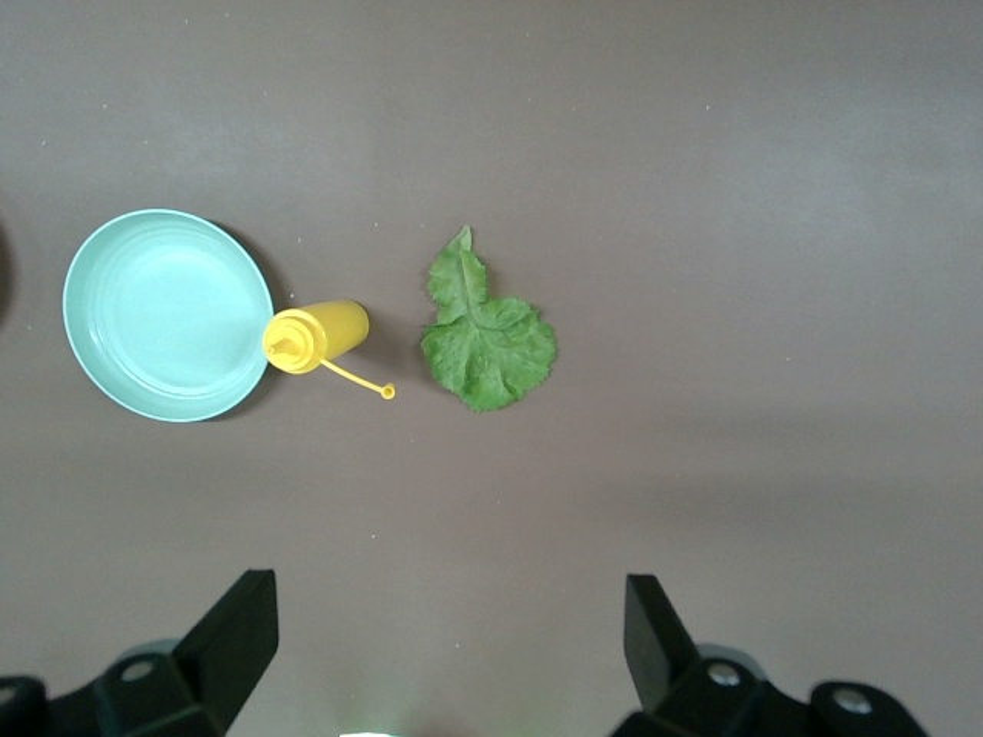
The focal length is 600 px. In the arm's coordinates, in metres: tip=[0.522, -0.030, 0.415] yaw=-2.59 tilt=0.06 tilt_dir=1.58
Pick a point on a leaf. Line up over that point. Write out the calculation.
Leaf: at (489, 349)
Going straight down, the gripper lands at: (492, 363)
Gap right in the picture ≈ -0.003 m
Gap up in the picture ≈ 0.014 m
Picture right, in the arm's axes = (cos(yaw), sin(yaw)) = (cos(-2.59), sin(-2.59)) = (-0.852, -0.524)
Picture up, in the arm's axes = (-sin(yaw), cos(yaw)) = (0.524, -0.852)
Move = gap right * picture right + gap up * picture up = -0.003 * (-0.852, -0.524) + 0.014 * (0.524, -0.852) = (0.010, -0.010) m
Target = tip + move = (0.522, -0.030) + (0.010, -0.010) = (0.532, -0.040) m
Length of the move = sqrt(0.010^2 + (-0.010)^2) = 0.014 m
Lined up already (within 0.02 m)? 0.014 < 0.02, so yes
